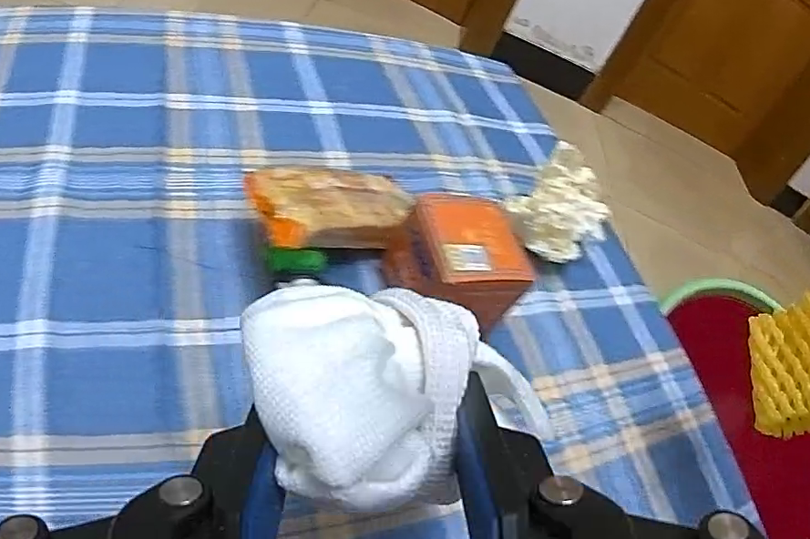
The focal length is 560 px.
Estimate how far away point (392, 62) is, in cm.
40.5
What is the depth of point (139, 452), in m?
0.17
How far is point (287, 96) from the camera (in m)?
0.34
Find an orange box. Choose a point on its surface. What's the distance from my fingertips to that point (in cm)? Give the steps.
Where the fingertips would meet: pixel (379, 388), depth: about 13.1 cm
Orange box: pixel (456, 249), depth: about 21.7 cm
Ahead = object depth - fingertip depth = 21.7 - 13.1 = 8.6 cm
Right of the fingertips: about 2.9 cm
Down from the fingertips: about -3.2 cm
Total distance = sqrt(ahead^2 + right^2 + down^2) = sqrt(8.6^2 + 2.9^2 + (-3.2)^2) = 9.6 cm
